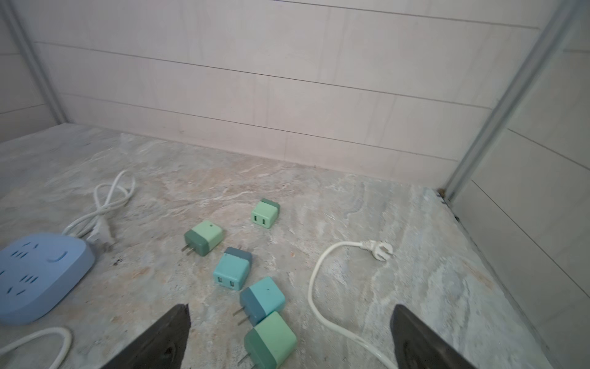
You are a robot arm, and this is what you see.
Would a gripper entering from the right border of the photo reach the power strip sooner than one entering from the left border?

no

A crop window is centered on the power strip. To re-center it on the plug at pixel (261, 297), which way should it slide, left or right?

right

